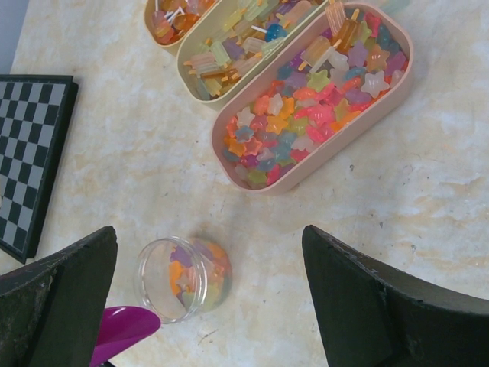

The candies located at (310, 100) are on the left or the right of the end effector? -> I'd say right.
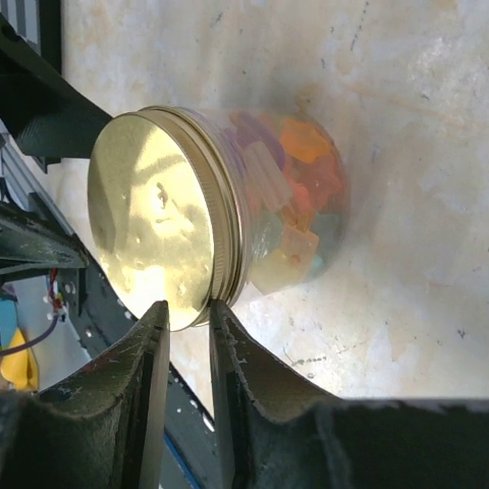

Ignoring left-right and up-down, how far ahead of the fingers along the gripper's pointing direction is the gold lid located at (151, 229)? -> The gold lid located at (151, 229): 2.6cm.
